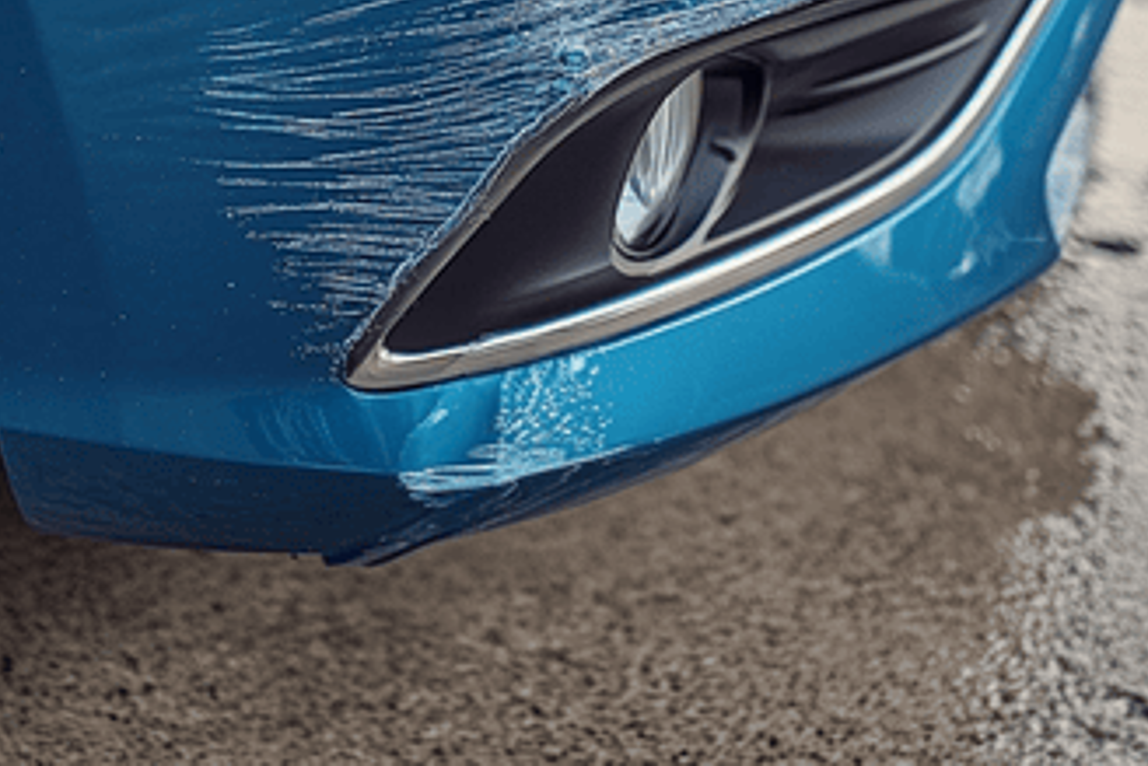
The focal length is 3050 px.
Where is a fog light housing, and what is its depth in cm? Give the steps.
Position in the image: (659, 169)
Edges: (631, 253), (694, 75)
Size in the image = sqrt((694 - 631)**2 + (253 - 75)**2) = 189 px
True size ~ 9.1 cm
Depth = focal length * true size / size in the image = 3050 * 9.1 / 189 = 146.9 cm
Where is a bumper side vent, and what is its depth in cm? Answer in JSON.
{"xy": [747, 169], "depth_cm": 148.4}
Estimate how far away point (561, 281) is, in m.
1.428
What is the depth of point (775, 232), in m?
1.495
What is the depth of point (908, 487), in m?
1.880
